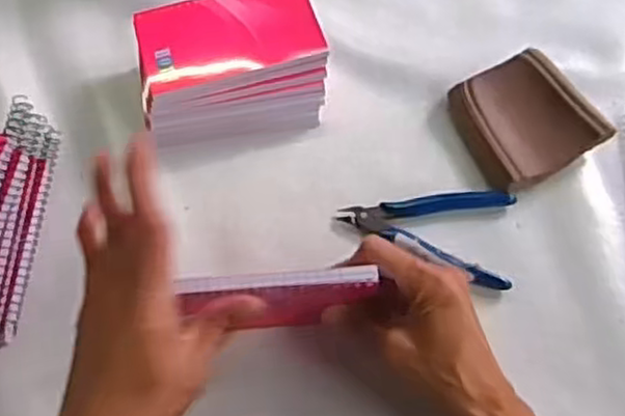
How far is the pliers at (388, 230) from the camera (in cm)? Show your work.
Edges: (335, 217), (511, 287)
Real size parallel to the image plane ~ 13.1 cm
Size in pixels = sqrt((511 - 335)**2 + (287 - 217)**2) = 189 px
Focal length ~ 730 px
Distance from the camera = focal length * real size / size in pixels = 730 * 13.1 / 189 = 50.6 cm
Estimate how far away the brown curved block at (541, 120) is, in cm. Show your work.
Edges: (468, 154), (577, 89)
Real size parallel to the image plane ~ 9.0 cm
Size in pixels = sqrt((577 - 468)**2 + (154 - 89)**2) = 127 px
Distance from the camera = focal length * real size / size in pixels = 730 * 9.0 / 127 = 51.7 cm
